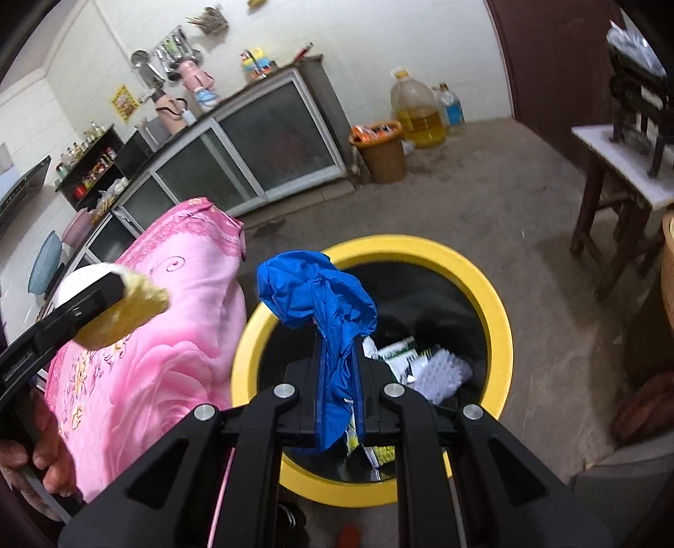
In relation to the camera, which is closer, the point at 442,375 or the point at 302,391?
the point at 302,391

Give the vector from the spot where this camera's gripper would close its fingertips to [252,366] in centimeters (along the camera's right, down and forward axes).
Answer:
(-9.4, 6.5, 13.2)

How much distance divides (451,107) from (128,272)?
1.686 metres

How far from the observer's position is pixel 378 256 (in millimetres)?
290

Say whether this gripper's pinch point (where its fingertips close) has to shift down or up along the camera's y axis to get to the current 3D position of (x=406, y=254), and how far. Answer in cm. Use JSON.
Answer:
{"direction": "up", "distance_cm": 5.8}

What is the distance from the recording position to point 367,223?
3.645 feet

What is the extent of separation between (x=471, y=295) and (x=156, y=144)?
2012mm

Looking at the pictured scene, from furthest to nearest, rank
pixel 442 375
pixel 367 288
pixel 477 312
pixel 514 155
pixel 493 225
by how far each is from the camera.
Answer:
pixel 514 155 → pixel 493 225 → pixel 367 288 → pixel 442 375 → pixel 477 312

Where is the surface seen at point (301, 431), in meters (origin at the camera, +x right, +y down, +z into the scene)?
(-0.010, 0.045, 0.064)

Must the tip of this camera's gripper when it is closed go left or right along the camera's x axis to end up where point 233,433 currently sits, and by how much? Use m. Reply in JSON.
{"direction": "left", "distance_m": 0.032}

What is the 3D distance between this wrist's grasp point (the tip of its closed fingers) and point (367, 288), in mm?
200

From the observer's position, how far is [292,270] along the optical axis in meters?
0.123

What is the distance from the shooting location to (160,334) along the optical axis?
0.284m

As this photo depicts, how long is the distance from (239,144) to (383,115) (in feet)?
3.094

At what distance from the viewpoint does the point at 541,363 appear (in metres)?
0.486

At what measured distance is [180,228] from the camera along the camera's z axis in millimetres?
549

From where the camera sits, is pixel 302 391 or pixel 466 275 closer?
pixel 302 391

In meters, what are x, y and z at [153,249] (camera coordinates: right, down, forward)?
(-0.456, -0.061, 0.522)

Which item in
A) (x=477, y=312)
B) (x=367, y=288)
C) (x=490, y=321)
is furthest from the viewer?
(x=367, y=288)

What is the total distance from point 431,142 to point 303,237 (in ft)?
3.089

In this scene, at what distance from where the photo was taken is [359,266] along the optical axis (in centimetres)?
30.6

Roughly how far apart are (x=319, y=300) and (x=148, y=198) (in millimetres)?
1896

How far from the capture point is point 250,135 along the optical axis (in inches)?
43.12

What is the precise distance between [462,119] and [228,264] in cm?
157.0

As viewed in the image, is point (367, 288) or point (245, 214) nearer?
point (367, 288)

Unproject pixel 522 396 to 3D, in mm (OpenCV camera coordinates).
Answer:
(455, 302, 464)

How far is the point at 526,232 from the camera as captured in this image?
2.426 feet
